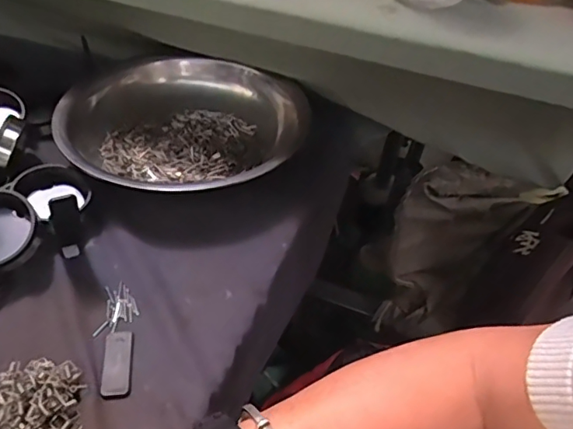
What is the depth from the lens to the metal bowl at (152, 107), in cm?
57.3
